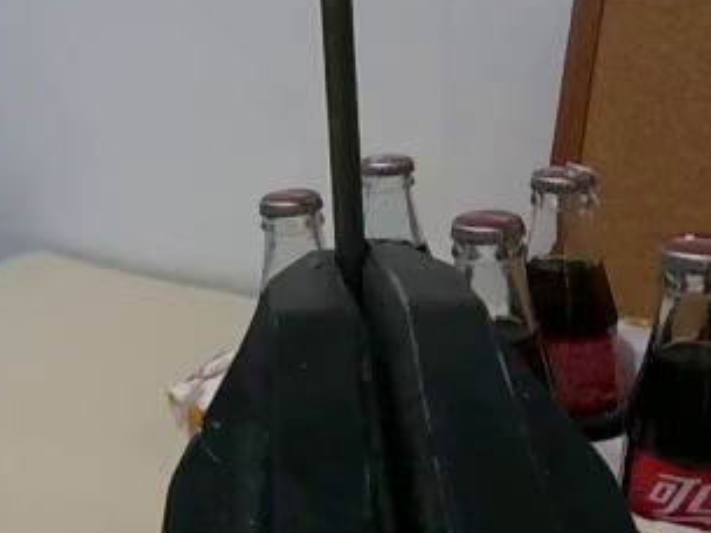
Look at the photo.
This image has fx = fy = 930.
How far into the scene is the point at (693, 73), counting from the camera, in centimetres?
55.0 centimetres
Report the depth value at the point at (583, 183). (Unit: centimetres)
40.5 centimetres
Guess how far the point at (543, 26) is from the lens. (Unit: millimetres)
629 millimetres
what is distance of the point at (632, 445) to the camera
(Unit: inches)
13.1 inches
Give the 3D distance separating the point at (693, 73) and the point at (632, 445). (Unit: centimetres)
29.7 centimetres
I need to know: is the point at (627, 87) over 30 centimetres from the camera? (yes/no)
yes
